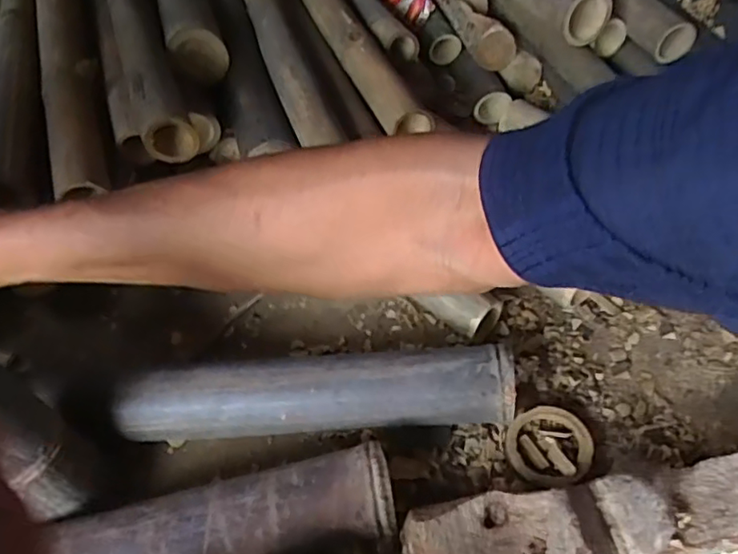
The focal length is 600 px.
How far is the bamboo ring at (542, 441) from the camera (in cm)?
56.5
